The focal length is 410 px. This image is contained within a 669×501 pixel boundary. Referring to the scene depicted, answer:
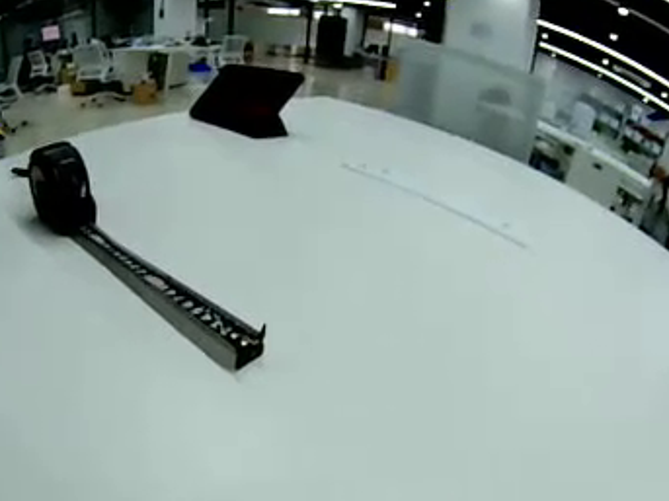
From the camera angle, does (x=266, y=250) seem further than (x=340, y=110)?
No

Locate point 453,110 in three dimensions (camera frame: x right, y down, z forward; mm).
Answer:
(389, -446, 1225)

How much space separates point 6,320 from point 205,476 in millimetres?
194

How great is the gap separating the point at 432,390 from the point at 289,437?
0.334 ft

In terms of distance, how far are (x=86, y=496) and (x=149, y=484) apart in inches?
1.28

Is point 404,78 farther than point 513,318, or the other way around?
point 404,78

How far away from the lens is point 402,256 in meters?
0.395

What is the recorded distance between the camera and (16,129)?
299.5 centimetres

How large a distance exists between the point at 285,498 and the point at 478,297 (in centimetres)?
25.6

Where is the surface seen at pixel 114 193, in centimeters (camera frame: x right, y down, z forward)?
(-24.3, -7.2, 41.8)

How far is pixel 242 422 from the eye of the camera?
0.672 ft

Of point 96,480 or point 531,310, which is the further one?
point 531,310

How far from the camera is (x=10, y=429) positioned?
0.158 metres

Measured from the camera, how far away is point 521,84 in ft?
3.671

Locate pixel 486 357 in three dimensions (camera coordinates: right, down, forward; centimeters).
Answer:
(11.9, 7.6, 29.3)

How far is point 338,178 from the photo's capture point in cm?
54.6

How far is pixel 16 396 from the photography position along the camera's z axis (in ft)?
0.582

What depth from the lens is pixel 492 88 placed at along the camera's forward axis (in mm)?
1165

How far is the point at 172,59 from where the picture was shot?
157.65 inches

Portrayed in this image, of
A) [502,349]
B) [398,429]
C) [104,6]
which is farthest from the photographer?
[104,6]

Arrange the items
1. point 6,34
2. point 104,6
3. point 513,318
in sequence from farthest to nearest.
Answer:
point 104,6, point 6,34, point 513,318

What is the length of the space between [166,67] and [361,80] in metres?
2.374

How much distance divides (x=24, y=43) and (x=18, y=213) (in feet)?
19.601
